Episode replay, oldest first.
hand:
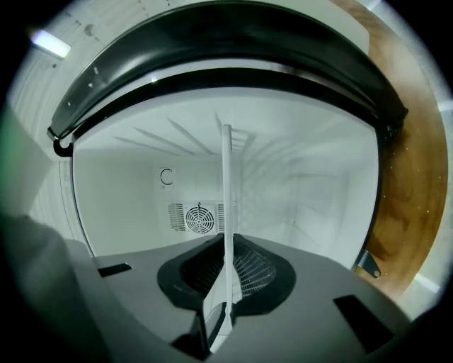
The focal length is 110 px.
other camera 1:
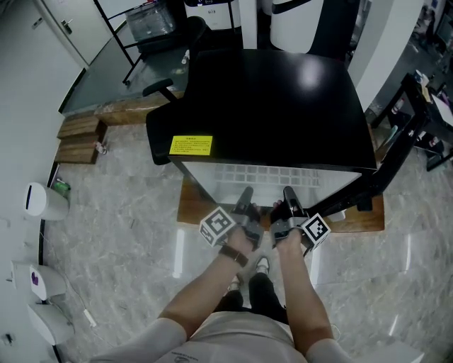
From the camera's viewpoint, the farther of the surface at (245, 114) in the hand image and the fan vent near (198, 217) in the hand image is the fan vent near (198, 217) in the hand image.
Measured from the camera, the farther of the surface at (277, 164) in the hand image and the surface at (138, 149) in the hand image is the surface at (277, 164) in the hand image.
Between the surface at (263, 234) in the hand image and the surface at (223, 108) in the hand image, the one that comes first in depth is the surface at (223, 108) in the hand image.
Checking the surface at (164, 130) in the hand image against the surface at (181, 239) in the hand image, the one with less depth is the surface at (164, 130) in the hand image.
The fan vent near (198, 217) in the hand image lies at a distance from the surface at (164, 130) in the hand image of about 231 millimeters.
